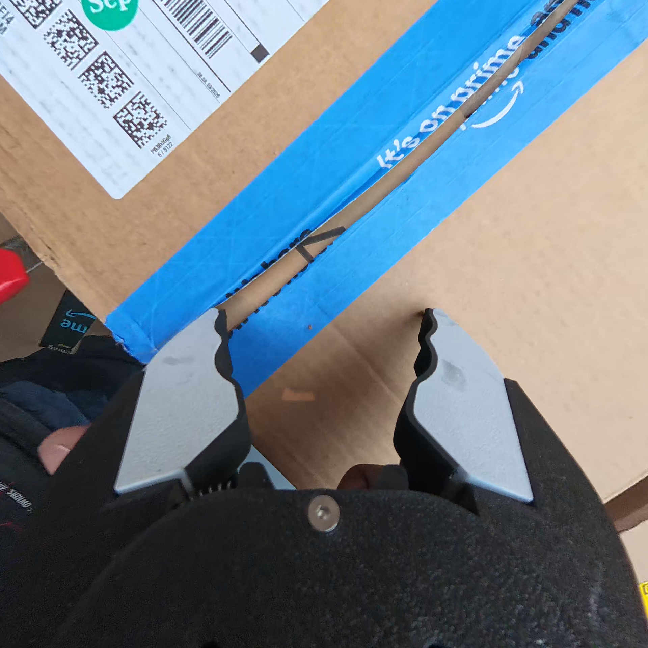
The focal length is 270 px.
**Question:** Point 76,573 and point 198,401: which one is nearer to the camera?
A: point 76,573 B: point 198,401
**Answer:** A

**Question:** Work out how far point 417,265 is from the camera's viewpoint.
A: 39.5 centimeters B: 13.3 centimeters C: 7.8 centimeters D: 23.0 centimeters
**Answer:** B

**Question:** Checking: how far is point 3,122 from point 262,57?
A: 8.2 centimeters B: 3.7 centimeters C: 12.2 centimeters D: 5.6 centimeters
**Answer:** C

